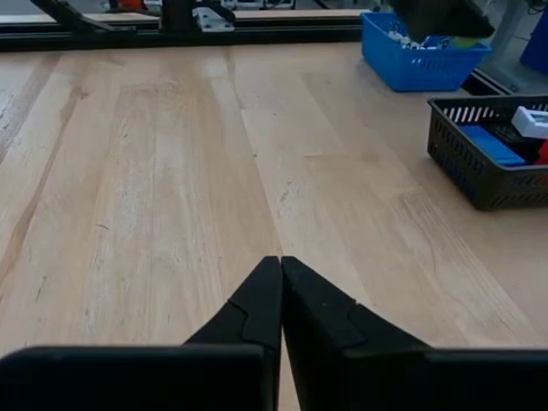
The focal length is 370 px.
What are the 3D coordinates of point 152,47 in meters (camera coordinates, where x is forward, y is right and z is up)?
(0.556, -0.187, 0.243)

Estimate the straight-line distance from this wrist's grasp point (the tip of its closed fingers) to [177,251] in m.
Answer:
0.172

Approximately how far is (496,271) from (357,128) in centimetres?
20.0

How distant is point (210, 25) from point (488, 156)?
0.450 metres

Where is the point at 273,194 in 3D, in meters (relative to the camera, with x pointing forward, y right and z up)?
(0.321, -0.001, 0.009)

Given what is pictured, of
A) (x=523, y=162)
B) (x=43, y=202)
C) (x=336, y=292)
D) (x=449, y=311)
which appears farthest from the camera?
(x=523, y=162)

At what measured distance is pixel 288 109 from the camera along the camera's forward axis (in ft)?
1.436

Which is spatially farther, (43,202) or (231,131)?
(231,131)

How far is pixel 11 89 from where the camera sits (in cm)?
42.9

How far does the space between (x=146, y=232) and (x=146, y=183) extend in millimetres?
60

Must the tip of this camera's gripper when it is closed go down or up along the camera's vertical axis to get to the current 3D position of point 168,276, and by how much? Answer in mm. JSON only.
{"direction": "down", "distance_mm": 29}

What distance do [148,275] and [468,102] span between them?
12.72 inches

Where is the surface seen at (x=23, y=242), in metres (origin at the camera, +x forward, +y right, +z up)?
(0.258, -0.185, -0.027)

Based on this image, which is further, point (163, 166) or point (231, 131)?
point (231, 131)

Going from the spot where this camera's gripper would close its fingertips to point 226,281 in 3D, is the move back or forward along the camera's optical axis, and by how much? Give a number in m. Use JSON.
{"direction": "forward", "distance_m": 0.141}

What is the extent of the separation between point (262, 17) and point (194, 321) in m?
0.556

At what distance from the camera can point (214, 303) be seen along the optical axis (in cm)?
23.7

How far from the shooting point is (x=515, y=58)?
120.13 inches

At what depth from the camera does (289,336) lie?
9.0 cm

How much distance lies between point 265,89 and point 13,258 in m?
0.337

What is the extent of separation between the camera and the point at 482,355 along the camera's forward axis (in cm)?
3.7

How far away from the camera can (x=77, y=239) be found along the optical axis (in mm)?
265

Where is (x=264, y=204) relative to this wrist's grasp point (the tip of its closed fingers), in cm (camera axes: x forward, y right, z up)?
(20.1, -1.0, 2.0)

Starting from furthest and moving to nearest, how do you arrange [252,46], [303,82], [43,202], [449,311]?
[252,46]
[303,82]
[43,202]
[449,311]

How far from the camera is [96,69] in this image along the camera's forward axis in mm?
488

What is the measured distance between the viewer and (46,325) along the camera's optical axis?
21.3 cm
